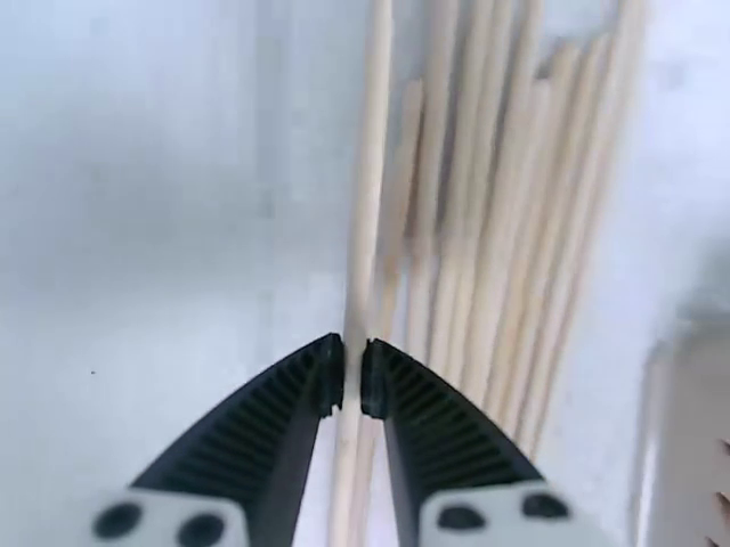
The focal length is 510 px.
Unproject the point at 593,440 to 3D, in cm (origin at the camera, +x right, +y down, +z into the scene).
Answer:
(7.3, 5.5, 17.2)

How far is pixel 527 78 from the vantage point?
0.138 meters

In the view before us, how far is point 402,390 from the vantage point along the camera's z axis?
0.372 feet

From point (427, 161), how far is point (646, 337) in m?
0.089

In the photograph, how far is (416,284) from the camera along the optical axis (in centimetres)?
15.0

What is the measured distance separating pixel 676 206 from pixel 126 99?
14.9 cm

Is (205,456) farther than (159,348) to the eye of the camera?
No

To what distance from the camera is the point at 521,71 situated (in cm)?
13.8

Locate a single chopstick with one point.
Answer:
[367, 205]

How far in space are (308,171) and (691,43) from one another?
10.6 centimetres

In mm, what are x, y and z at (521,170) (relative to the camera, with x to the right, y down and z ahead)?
(42, -29, 146)

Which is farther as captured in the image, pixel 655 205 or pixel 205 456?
pixel 655 205

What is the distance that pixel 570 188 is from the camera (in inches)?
5.84

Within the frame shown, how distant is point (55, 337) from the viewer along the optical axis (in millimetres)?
137

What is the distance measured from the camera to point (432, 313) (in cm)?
15.6

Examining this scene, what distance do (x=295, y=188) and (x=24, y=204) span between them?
66 millimetres

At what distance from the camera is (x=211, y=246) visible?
13.6 cm
